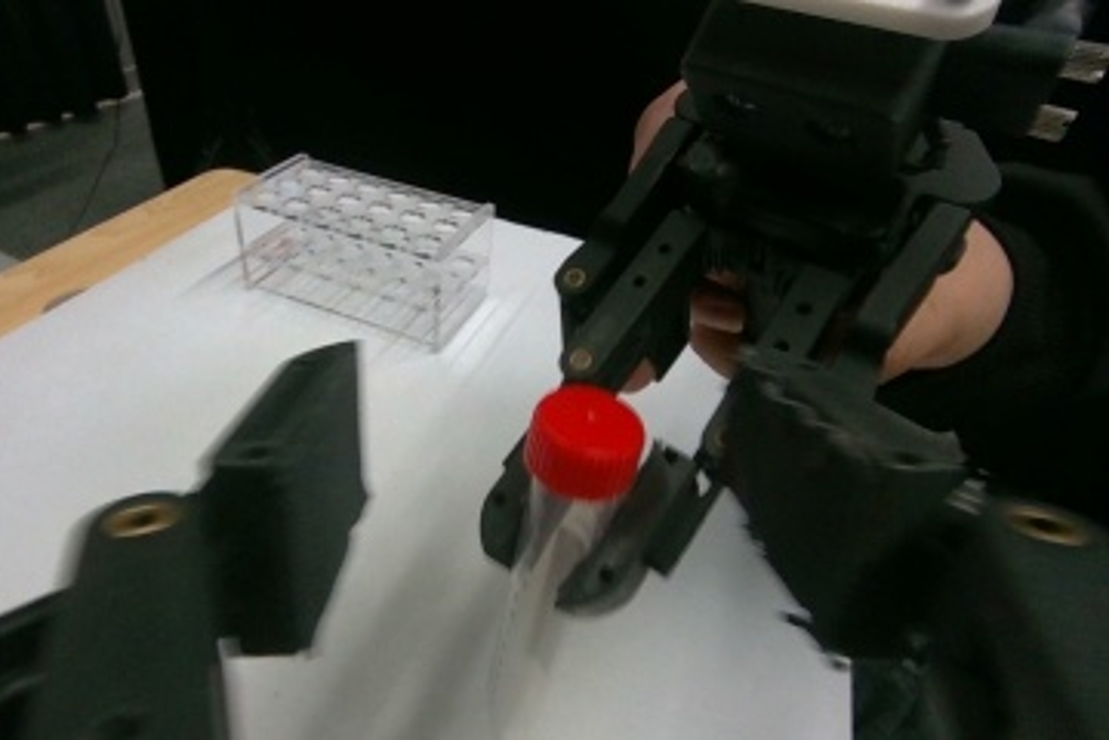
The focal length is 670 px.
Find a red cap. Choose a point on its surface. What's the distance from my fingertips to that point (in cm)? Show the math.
Where the fingertips would meet: pixel (540, 415), depth ≈ 11.4 cm
Red cap: pixel (586, 439), depth ≈ 12.2 cm
Forward = object depth − fingertip depth = 12.2 − 11.4 = 0.8 cm
Right of the fingertips ≈ 0.9 cm
Down from the fingertips ≈ 0.5 cm
Total distance = √(forward² + right² + down²) = √(0.8² + 0.9² + 0.5²) = 1.3 cm
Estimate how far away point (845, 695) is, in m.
0.28
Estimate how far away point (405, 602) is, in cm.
29.7
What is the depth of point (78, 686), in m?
0.05
